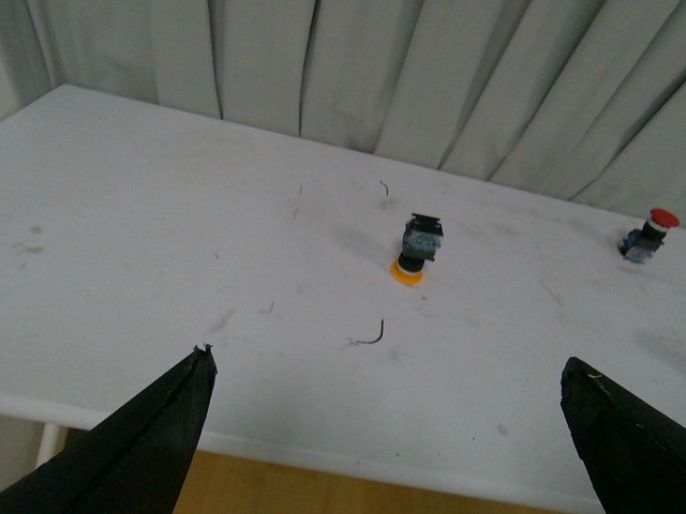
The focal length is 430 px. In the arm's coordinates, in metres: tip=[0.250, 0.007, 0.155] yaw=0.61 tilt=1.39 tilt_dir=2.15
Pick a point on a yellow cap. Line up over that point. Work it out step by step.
Yellow cap: at (411, 278)
Spot straight below the gripper: below the picture
Offset right in the picture ≈ 0.115 m
Offset up in the picture ≈ 0.290 m
Picture right, in the arm's axes = (cos(yaw), sin(yaw)) = (cos(0.61), sin(0.61)) = (0.820, 0.573)
Picture up, in the arm's axes = (-sin(yaw), cos(yaw)) = (-0.573, 0.820)
Move = offset right × picture right + offset up × picture up = 0.115 × (0.820, 0.573) + 0.290 × (-0.573, 0.820) = (-0.072, 0.304) m
Target = tip + move = (0.250, 0.007) + (-0.072, 0.304) = (0.178, 0.311) m
Distance to move = √((-0.072)² + 0.304²) = 0.312 m
Lined up before moving (within 0.02 m)? 0.312 ≥ 0.02, so no
